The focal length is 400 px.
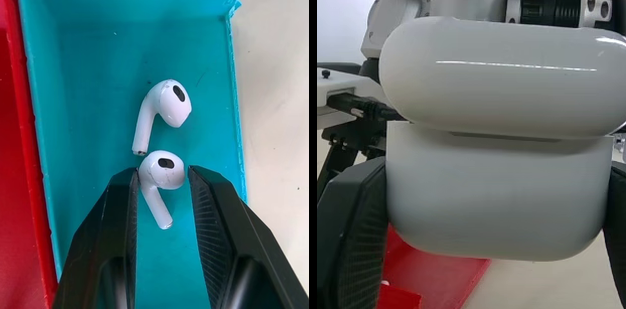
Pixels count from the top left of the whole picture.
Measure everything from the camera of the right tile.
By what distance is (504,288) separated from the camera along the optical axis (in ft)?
1.009

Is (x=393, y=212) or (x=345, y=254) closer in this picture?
(x=345, y=254)

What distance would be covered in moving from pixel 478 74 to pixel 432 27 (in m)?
0.014

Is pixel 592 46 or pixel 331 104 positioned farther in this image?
pixel 331 104

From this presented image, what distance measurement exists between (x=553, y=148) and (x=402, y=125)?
0.033 metres

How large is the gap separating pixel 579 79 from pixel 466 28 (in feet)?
0.077

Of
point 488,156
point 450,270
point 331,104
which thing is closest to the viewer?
point 488,156

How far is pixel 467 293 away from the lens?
291 millimetres

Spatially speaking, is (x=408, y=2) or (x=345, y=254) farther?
(x=408, y=2)

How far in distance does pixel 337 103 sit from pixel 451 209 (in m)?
0.156

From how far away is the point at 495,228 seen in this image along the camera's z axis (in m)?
0.086

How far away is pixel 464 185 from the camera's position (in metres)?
0.085

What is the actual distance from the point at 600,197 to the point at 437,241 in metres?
0.037

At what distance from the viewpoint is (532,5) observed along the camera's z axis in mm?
265

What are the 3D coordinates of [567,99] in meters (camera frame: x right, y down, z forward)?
(0.018, -0.010, 0.075)

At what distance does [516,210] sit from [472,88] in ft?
0.092

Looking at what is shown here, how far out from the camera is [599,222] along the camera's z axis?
0.286 feet

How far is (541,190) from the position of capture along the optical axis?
0.084 metres

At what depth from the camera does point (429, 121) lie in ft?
0.260

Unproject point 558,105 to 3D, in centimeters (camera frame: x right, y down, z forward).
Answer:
(1.6, -0.9, 7.5)

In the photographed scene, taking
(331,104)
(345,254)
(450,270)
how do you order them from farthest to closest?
(450,270) > (331,104) > (345,254)

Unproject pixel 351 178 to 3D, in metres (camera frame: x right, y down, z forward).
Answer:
(-0.024, 0.005, 0.081)

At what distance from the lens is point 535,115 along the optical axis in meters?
0.076
